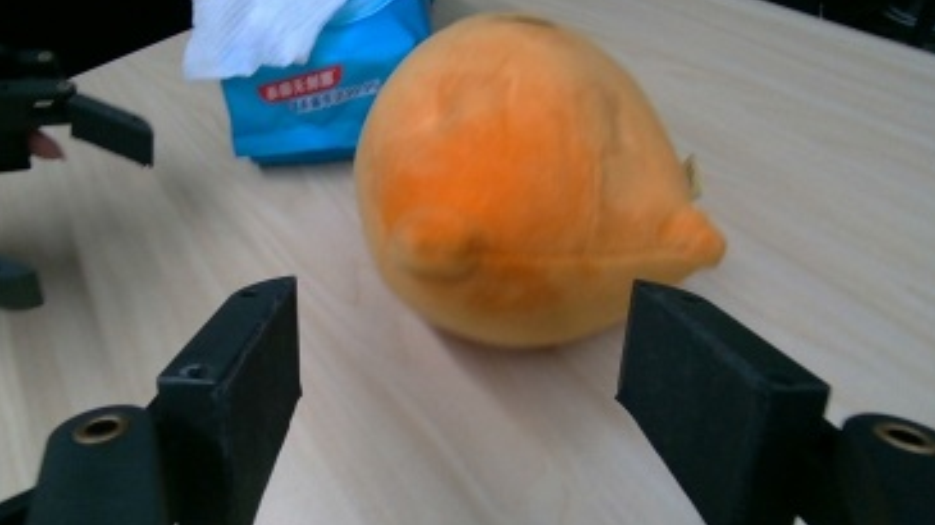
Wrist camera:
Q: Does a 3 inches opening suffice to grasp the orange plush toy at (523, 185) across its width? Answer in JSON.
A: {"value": false}
